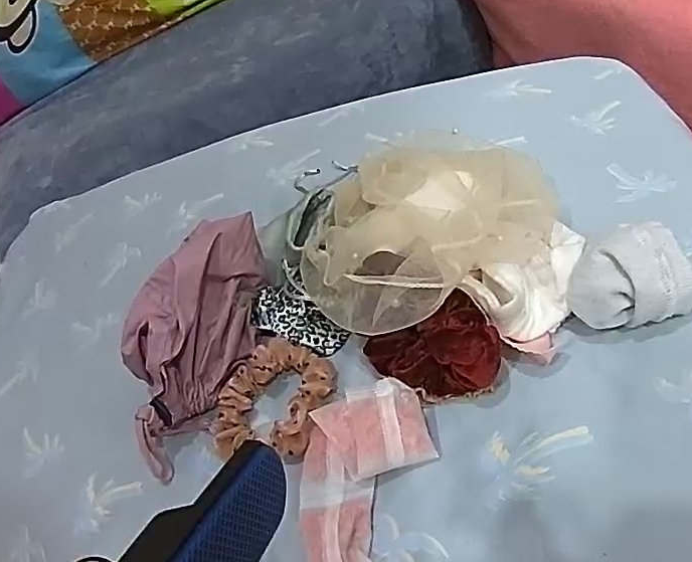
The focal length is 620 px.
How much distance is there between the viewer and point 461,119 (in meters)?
0.496

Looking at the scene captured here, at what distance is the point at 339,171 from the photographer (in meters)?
0.484

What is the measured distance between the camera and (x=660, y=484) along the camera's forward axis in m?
0.237

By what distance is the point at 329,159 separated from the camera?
50.2cm

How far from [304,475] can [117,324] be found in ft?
0.715

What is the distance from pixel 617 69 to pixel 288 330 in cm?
37.3

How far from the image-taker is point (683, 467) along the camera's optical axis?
237 mm

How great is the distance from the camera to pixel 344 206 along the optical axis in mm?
401

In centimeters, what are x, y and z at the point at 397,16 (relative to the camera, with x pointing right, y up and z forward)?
(5.4, 35.4, 78.2)

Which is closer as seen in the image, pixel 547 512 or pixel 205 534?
pixel 205 534

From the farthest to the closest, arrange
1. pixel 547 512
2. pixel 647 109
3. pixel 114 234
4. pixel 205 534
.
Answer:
pixel 114 234 → pixel 647 109 → pixel 547 512 → pixel 205 534

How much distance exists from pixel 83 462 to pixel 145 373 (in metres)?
0.087

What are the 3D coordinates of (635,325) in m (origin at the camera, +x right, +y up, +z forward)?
(0.146, -0.024, 0.290)

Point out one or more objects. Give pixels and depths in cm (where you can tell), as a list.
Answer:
- mauve cloth (192, 310): 34.1 cm
- dark red scrunchie (439, 360): 29.2 cm
- pink striped sock (350, 490): 28.6 cm
- tan scrunchie (274, 398): 34.7 cm
- rolled white sock (641, 273): 27.5 cm
- cream mesh puff (425, 228)

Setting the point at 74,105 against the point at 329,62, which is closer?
the point at 329,62

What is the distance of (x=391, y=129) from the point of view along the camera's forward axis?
0.514 meters

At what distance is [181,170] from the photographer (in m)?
0.581

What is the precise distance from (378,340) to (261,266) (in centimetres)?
10.1
